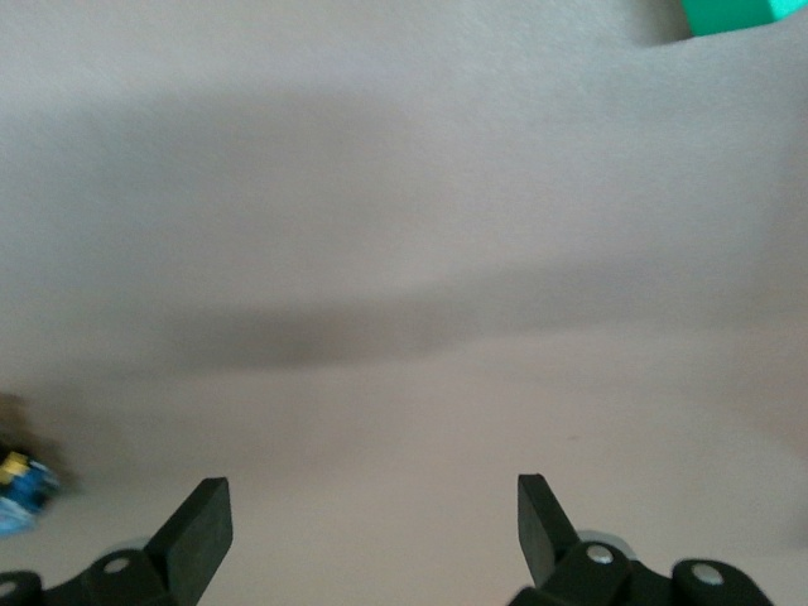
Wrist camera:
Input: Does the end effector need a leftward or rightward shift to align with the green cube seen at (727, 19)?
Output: Hmm, right.
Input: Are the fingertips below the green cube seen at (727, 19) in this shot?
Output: Yes.
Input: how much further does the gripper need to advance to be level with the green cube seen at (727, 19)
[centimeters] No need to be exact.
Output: Around 4 cm to go.
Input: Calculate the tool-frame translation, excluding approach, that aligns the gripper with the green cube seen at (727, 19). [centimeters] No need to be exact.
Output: It's 14 cm to the right and 17 cm up.
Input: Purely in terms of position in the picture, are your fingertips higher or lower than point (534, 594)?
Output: In the picture, the fingertips appear higher than point (534, 594).
